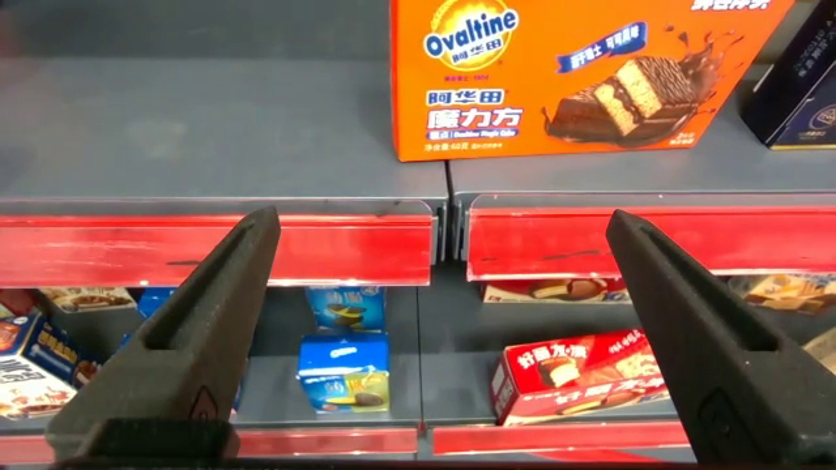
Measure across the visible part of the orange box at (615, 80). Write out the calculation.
Physical size ≈ 17.5 cm
Endpoints: (392, 80), (737, 80)
Size in pixels = 737 − 392 = 345 px
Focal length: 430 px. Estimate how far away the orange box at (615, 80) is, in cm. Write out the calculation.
Depth = focal length × physical size ÷ size in pixels = 430 × 17.5 ÷ 345 = 21.8 cm
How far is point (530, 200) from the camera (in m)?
0.225
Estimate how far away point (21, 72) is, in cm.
29.1
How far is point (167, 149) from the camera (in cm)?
24.5
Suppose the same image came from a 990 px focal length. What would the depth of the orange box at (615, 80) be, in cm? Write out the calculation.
Depth = focal length × physical size ÷ size in pixels = 990 × 17.5 ÷ 345 = 50.2 cm
